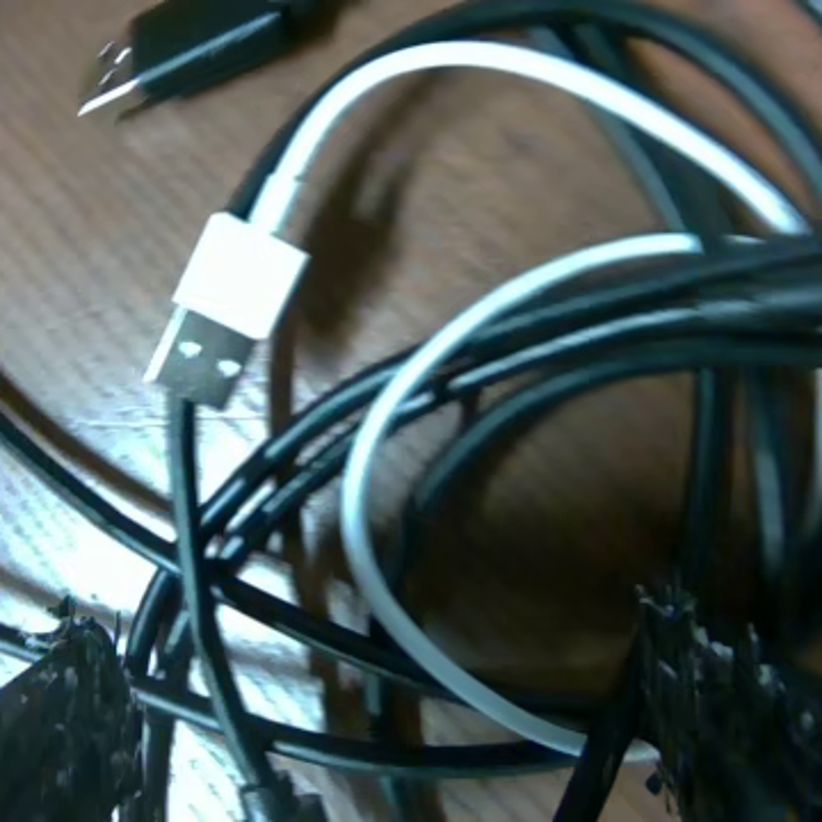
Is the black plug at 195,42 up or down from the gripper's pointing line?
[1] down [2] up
2
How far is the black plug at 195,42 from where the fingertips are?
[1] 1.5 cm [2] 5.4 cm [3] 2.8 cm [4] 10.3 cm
4
